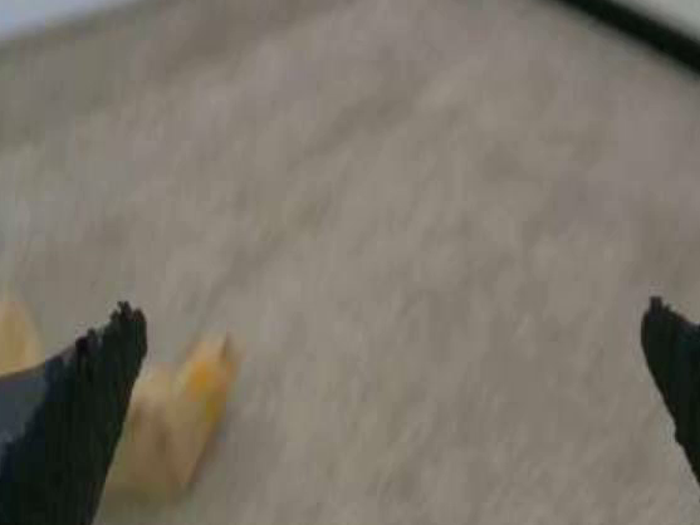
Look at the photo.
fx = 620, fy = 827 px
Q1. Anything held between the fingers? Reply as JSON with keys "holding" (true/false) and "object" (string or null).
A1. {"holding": false, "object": null}

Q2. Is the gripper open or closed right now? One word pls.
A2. Open

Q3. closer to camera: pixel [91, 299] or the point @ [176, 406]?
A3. point @ [176, 406]

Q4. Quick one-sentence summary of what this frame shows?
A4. A blurry wrist-cam view of a grey-beige, carpet-like surface, with two dark gripper fingers at the edges and a tan and yellow object partly hidden behind the left one.

